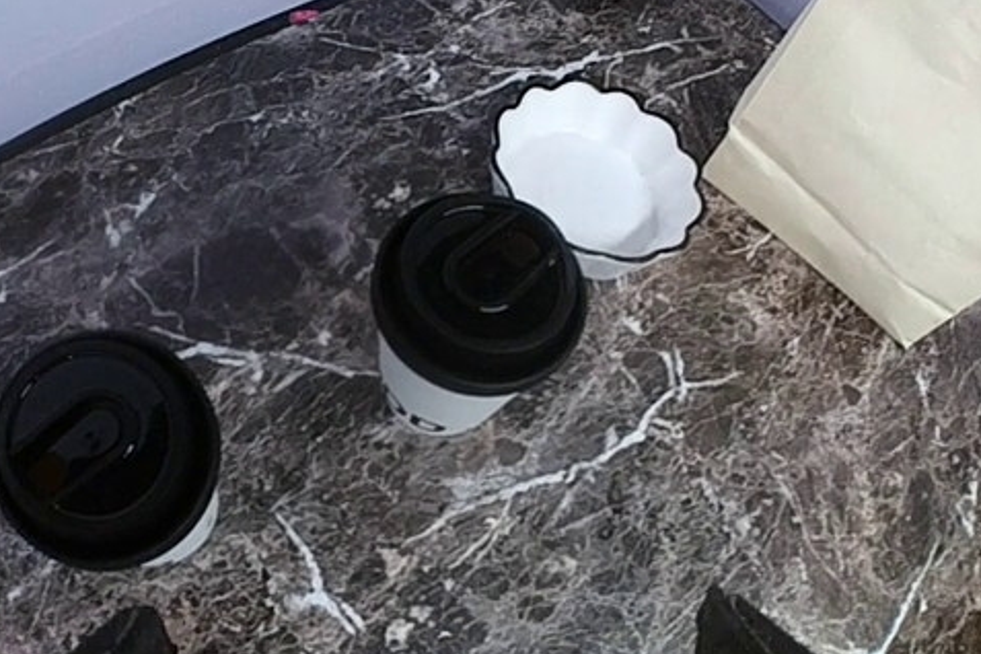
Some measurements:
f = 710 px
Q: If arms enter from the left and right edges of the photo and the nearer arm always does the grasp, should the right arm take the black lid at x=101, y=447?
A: no
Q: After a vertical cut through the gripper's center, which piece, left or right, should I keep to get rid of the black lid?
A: right
